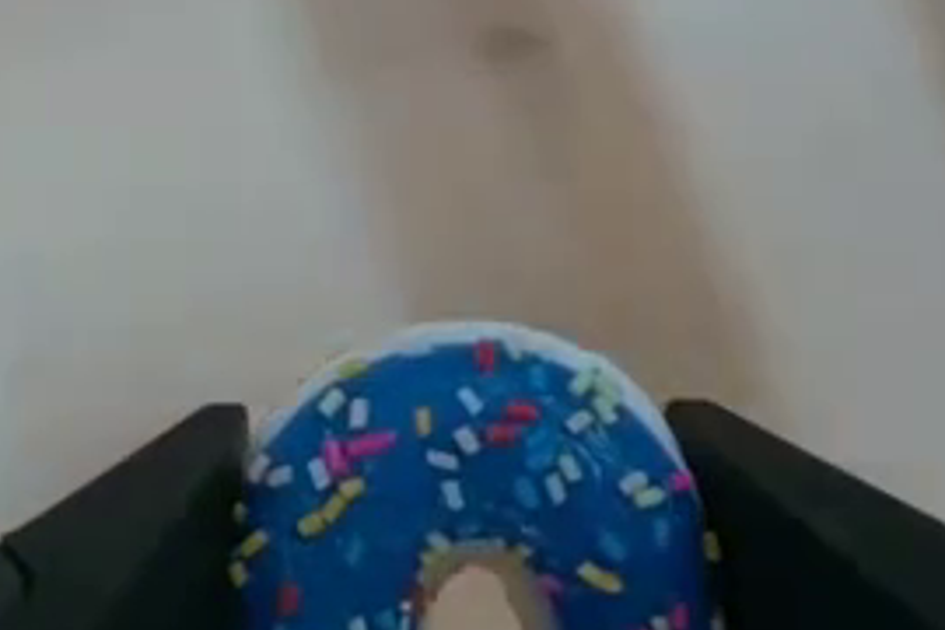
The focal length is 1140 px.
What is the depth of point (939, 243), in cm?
12.3
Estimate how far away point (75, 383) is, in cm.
12.6
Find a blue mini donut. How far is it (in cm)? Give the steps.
Pixel: (474, 442)
Opposite edges: (243, 603), (715, 603)
Span in pixels = 715 - 243 = 472 px
Real span ≈ 3.5 cm
Depth = focal length · real span / span in pixels = 1140 · 3.5 / 472 = 8.5 cm
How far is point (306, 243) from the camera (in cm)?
12.6
